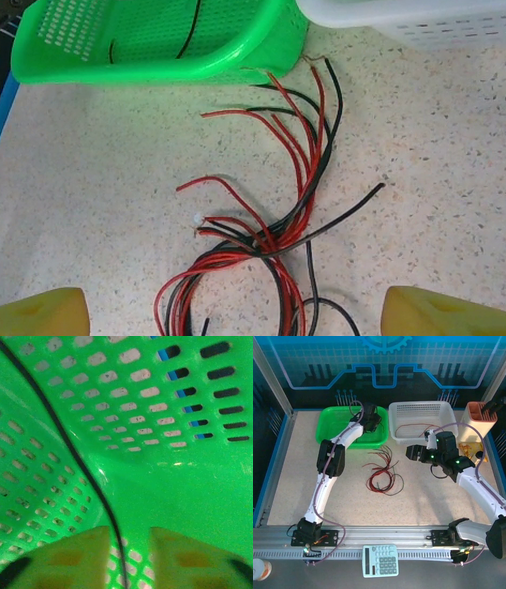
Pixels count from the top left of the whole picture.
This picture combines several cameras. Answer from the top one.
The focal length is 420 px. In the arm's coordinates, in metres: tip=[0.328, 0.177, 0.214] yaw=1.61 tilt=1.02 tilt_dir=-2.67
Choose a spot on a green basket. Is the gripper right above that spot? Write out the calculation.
Green basket: pixel (151, 69)
Going straight down, the gripper lands at: (432, 326)
Error right in the image ≈ -0.140 m
Error up in the image ≈ 0.181 m
Image right, in the arm's axes = (cos(yaw), sin(yaw)) = (cos(1.61), sin(1.61)) = (-0.039, 0.999)
Image up, in the arm's axes = (-sin(yaw), cos(yaw)) = (-0.999, -0.039)
Move = error right × image right + error up × image up = -0.140 × (-0.039, 0.999) + 0.181 × (-0.999, -0.039) = (-0.175, -0.147) m
New position = tip + move = (0.328, 0.177) + (-0.175, -0.147) = (0.153, 0.030) m
Length of the move = √((-0.175)² + (-0.147)²) = 0.229 m
Lined up (within 0.02 m)? 0.229 ≥ 0.02, so no
